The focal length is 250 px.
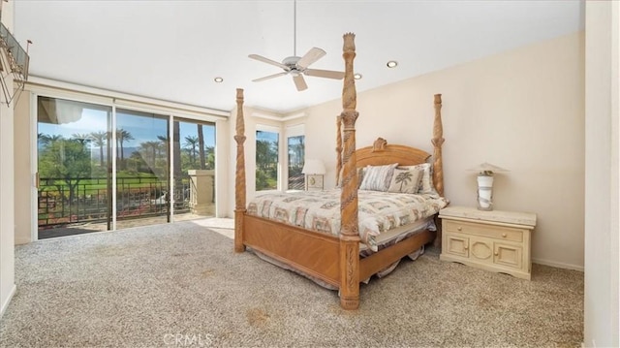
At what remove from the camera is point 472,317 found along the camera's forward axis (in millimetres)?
1743

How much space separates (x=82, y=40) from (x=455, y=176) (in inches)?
194

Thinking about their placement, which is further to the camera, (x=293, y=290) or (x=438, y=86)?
(x=438, y=86)

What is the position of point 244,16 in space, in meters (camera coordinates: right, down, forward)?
(-0.77, -1.84, 2.90)

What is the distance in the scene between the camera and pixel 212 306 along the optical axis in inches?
73.9

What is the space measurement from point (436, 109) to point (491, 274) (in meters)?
2.11

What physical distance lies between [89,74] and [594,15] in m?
5.12

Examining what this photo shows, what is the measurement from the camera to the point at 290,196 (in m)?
2.88

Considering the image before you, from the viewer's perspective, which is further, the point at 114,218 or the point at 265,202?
the point at 114,218

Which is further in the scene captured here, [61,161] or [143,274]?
[61,161]

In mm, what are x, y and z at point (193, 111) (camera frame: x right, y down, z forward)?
(-2421, -1286, 5113)

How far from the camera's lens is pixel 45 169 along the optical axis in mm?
3764

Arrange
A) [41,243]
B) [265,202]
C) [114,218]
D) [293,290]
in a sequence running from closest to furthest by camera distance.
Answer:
[293,290], [265,202], [41,243], [114,218]

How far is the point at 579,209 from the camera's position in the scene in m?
2.54

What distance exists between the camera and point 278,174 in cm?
609

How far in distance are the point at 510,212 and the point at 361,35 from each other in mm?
2630

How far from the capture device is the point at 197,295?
2047 mm

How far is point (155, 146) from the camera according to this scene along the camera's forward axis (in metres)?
4.75

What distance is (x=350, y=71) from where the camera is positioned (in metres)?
1.89

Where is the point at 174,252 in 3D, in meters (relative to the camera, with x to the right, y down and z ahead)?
(-1.71, 0.99, 3.12)

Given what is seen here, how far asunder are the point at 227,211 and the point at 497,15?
550 centimetres

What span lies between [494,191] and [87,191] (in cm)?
611

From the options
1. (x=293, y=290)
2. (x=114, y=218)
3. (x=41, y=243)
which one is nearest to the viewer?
(x=293, y=290)
